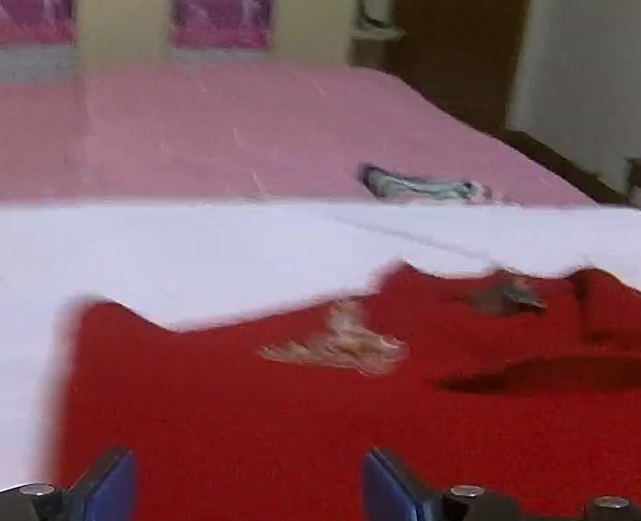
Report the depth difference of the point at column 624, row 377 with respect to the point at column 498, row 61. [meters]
-3.08 meters

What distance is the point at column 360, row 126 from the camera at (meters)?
1.45 meters

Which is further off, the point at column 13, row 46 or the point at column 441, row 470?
the point at column 13, row 46

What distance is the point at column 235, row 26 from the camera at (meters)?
2.43 meters

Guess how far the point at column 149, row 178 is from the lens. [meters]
1.04 meters

